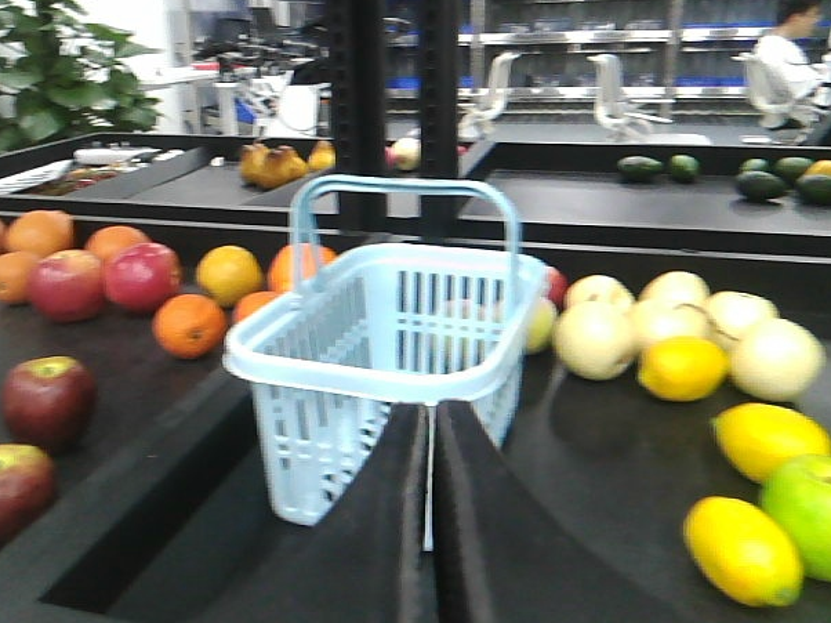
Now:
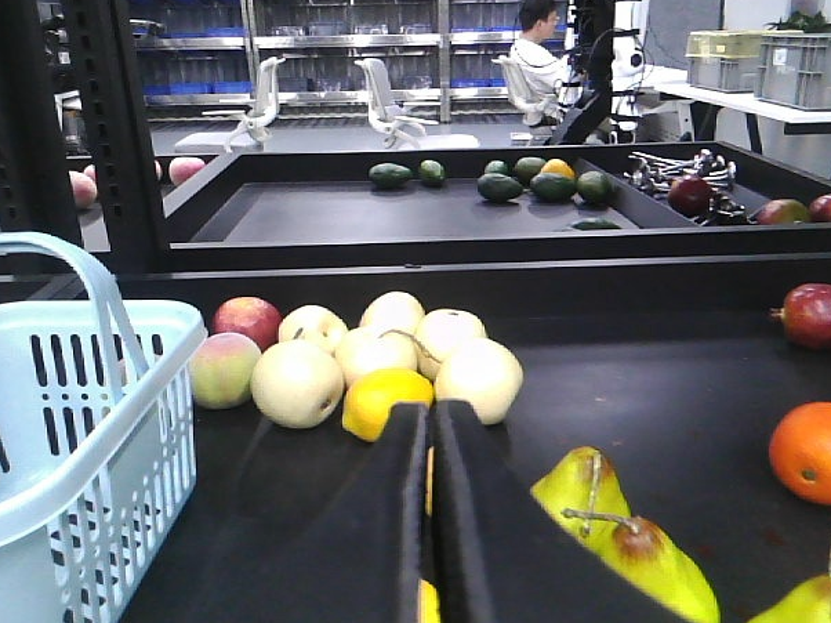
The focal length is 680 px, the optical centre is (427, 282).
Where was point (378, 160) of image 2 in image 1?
[628, 153]
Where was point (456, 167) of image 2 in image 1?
[709, 164]
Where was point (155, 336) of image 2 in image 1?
[499, 283]
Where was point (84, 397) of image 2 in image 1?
[432, 325]
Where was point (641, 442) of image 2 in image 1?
out of view
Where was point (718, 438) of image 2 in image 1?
out of view
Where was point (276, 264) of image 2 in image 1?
[551, 240]
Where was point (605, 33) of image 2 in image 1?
out of view
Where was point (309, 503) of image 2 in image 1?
[616, 439]
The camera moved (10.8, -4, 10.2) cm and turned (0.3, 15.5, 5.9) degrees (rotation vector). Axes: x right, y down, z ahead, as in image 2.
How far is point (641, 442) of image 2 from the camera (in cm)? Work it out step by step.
In image 1: out of view, so can't triangulate
Estimated depth ≈ 61.5 cm
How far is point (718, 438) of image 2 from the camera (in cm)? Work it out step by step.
In image 1: out of view, so can't triangulate
Estimated depth ≈ 61.9 cm
